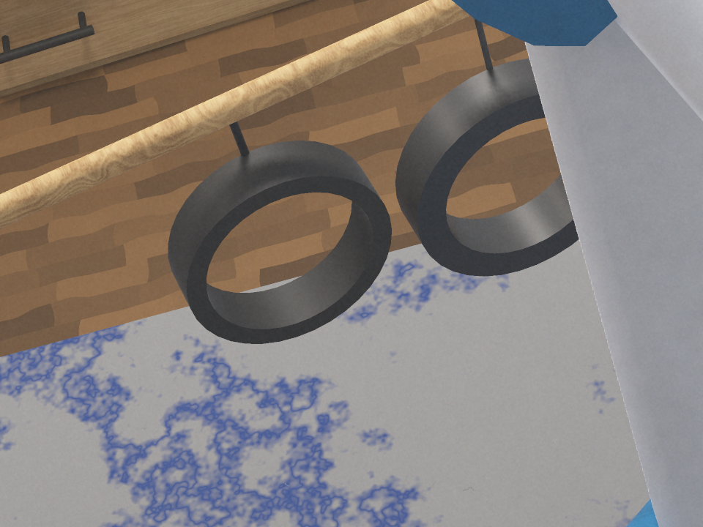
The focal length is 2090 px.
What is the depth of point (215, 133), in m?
2.217
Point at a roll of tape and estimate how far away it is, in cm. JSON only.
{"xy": [254, 192], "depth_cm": 85.1}
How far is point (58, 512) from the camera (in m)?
1.164
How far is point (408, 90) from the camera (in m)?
2.193
